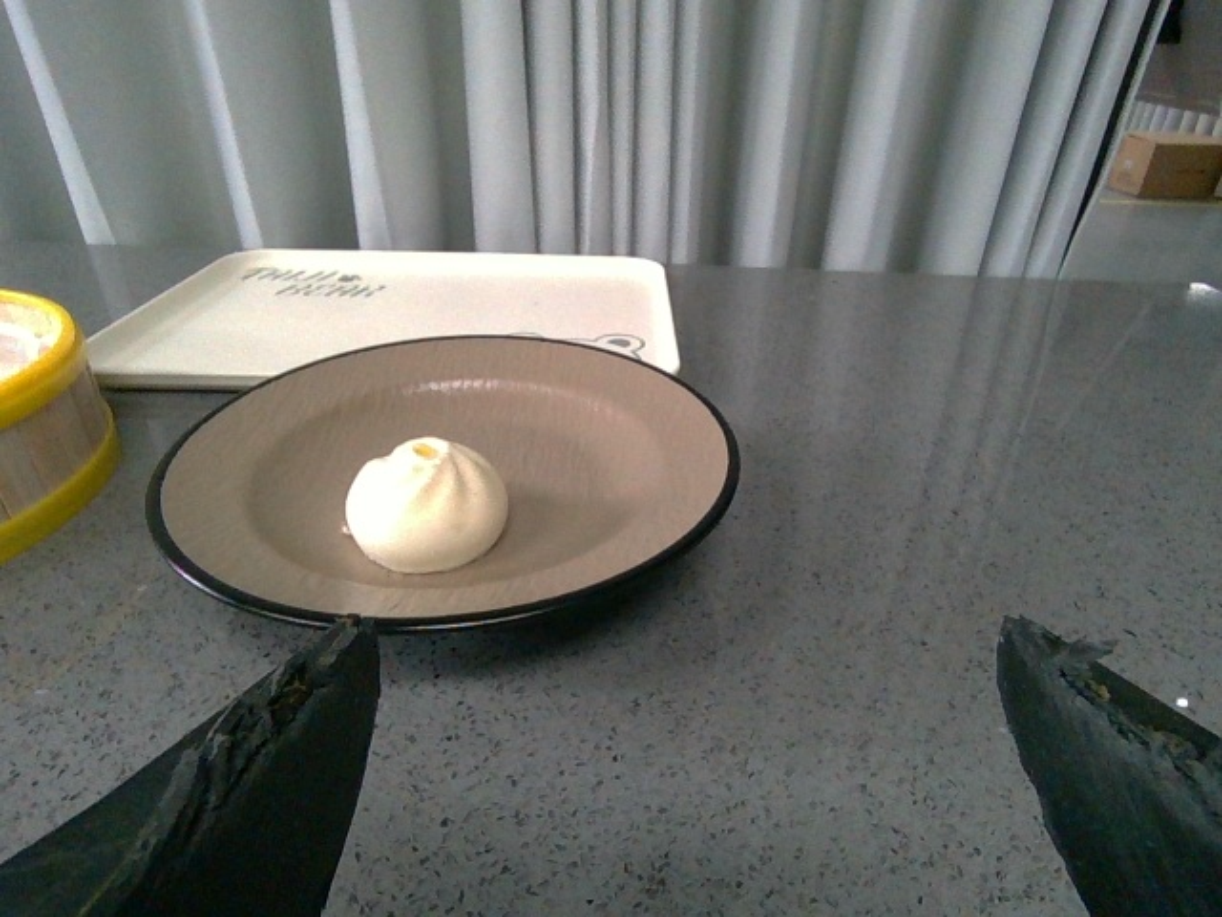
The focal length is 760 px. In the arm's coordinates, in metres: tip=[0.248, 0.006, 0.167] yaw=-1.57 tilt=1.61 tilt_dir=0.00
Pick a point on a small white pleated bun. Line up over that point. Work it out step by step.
Small white pleated bun: pixel (428, 509)
Where the gripper would land: below the image
Gap right in the image ~ -0.072 m
Gap up in the image ~ 0.146 m
Image right, in the arm's axes = (cos(yaw), sin(yaw)) = (cos(-1.57), sin(-1.57)) = (0.001, -1.000)
Image up, in the arm's axes = (-sin(yaw), cos(yaw)) = (1.000, 0.001)
Move = gap right * image right + gap up * image up = -0.072 * (0.001, -1.000) + 0.146 * (1.000, 0.001) = (0.146, 0.072) m
New position = tip + move = (0.248, 0.006) + (0.146, 0.072) = (0.394, 0.078) m
Distance to move = sqrt(0.146**2 + 0.072**2) = 0.163 m
Lined up already (within 0.02 m)? 0.163 >= 0.02, so no
